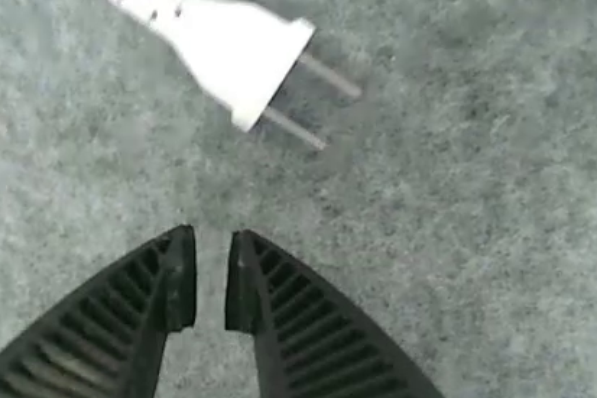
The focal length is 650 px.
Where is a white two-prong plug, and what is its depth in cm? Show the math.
Pixel: (239, 49)
Endpoints: (197, 81), (267, 10)
Apparent span = √((267 − 197)² + (81 − 10)²) = 100 px
Real span ≈ 1.9 cm
Distance = focal length × real span ÷ apparent span = 650 × 1.9 ÷ 100 = 12.3 cm
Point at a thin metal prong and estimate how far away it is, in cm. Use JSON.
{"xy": [276, 116], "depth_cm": 14.1}
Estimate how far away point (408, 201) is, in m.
0.145
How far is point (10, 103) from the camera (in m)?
0.137
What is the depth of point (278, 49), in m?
0.125
